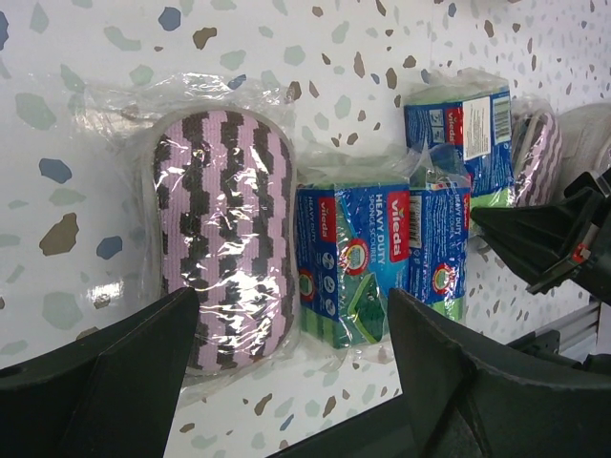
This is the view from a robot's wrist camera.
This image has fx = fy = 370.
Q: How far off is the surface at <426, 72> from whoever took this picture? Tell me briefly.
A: Roughly 366 millimeters from the viewpoint.
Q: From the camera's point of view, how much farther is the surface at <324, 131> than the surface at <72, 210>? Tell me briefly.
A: Looks like 94 millimeters.
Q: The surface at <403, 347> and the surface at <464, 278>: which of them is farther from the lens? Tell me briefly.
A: The surface at <464, 278> is the more distant one.
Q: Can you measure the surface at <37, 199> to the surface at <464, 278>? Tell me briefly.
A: I get 301 millimeters.
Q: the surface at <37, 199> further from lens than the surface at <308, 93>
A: nope
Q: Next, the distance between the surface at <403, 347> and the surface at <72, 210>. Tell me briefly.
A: 194 millimeters
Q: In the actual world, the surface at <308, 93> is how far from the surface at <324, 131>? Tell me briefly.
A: They're about 31 millimeters apart.
